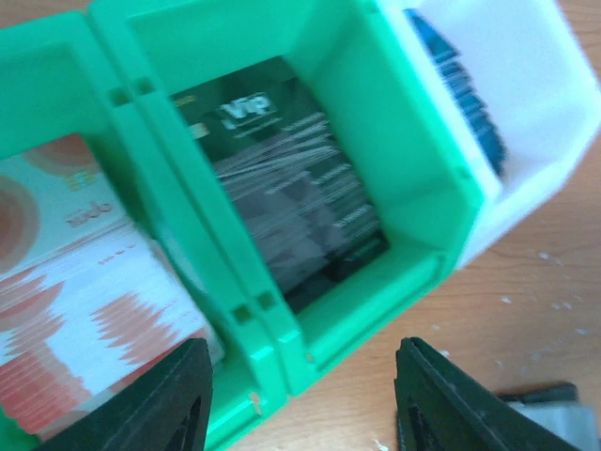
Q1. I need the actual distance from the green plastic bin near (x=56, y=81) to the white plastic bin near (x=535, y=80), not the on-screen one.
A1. 0.266 m

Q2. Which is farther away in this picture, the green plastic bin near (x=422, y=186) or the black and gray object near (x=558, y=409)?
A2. the black and gray object

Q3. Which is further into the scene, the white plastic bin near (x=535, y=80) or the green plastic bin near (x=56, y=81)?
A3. the white plastic bin

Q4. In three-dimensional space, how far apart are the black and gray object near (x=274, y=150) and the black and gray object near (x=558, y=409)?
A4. 0.263 m

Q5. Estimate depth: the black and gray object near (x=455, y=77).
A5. 0.249 m

